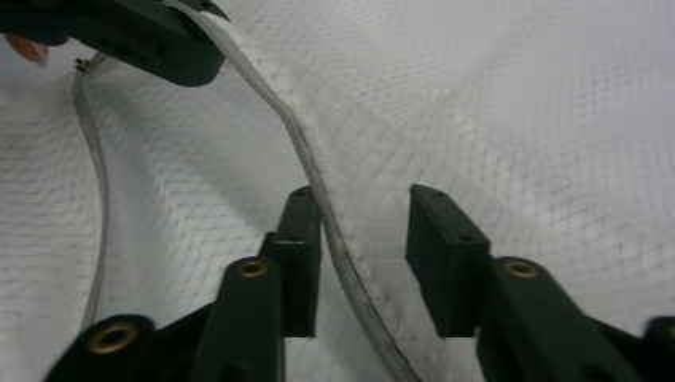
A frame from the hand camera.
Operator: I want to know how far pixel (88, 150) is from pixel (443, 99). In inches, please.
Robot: Around 6.8 in.
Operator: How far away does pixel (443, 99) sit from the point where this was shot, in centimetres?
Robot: Looks like 17.6 cm.
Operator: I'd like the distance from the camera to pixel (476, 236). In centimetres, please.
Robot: About 7.2 cm.
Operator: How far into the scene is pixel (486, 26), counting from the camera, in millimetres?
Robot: 207 mm from the camera.
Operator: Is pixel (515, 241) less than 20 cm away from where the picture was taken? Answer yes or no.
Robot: Yes.
